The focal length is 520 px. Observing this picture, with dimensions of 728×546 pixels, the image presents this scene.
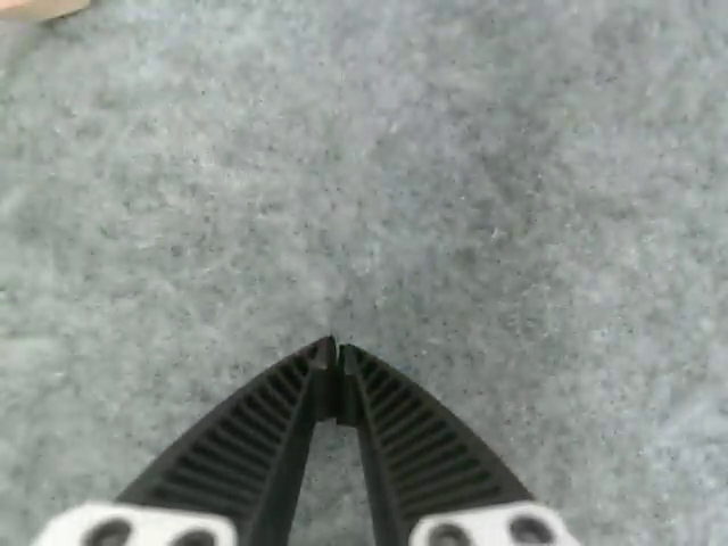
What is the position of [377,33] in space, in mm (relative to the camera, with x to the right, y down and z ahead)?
(5, -64, 142)

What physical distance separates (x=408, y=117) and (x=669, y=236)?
7.7cm

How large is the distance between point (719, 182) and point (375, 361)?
109 millimetres

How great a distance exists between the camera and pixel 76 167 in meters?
0.133

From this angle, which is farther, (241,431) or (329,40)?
(329,40)

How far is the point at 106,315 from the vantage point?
130mm

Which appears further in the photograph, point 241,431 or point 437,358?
point 437,358

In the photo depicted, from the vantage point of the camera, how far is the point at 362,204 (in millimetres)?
137

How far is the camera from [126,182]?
0.438 feet

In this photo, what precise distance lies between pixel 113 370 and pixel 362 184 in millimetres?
78

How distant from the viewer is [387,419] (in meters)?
0.099

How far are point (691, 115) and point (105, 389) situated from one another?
0.172 meters

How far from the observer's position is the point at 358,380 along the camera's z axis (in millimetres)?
109

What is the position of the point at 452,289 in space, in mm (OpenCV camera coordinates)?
(25, 6, 136)

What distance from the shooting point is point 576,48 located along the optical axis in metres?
0.145

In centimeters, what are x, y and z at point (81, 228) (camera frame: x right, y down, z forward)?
(-7.0, -1.0, 13.2)

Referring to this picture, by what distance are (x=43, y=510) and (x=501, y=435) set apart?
0.112 m

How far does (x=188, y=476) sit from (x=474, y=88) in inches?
4.63

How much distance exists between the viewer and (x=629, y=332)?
13.7 centimetres

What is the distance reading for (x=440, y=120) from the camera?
0.141 meters

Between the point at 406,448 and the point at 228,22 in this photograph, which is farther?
the point at 228,22
